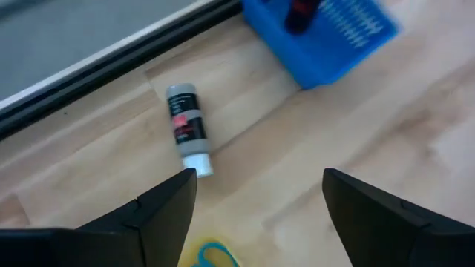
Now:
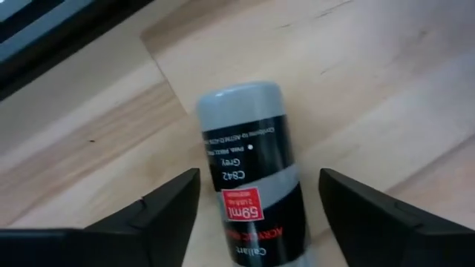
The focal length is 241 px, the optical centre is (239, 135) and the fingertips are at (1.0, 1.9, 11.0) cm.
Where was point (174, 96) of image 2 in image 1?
[154, 96]
